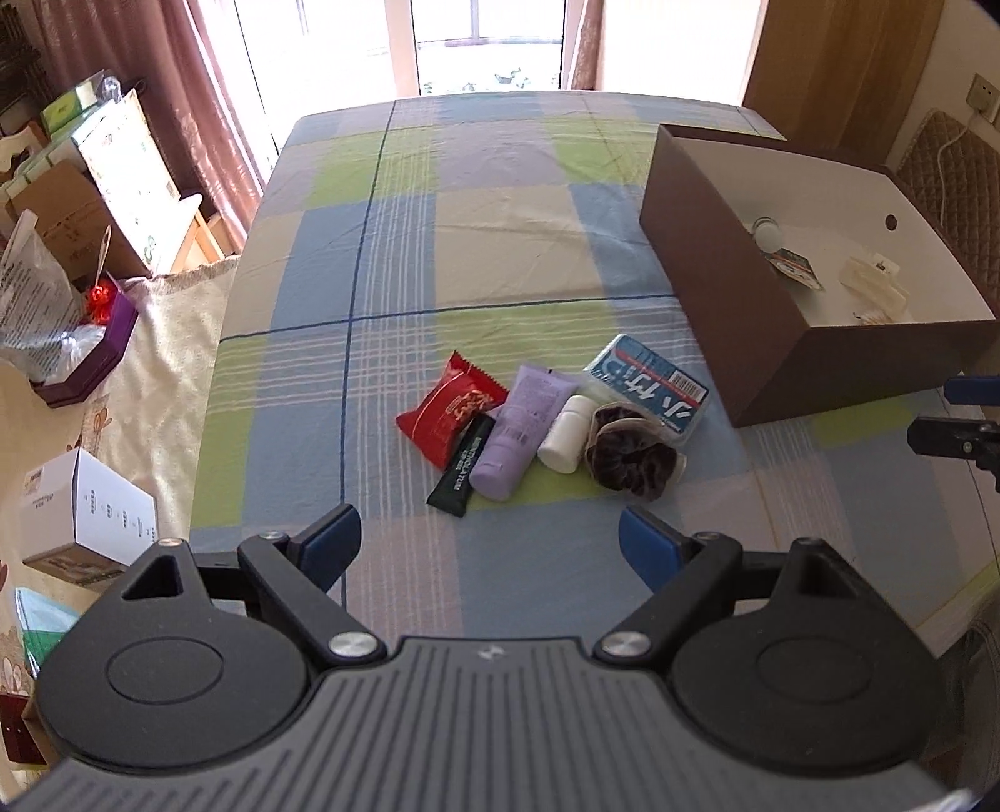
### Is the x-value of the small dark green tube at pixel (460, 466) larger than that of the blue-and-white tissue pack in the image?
no

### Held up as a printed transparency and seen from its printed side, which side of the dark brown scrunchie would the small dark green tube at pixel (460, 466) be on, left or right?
left

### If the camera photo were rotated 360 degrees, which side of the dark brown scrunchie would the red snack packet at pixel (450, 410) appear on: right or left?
left

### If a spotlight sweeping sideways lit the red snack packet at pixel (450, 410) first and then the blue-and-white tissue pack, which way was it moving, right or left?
right

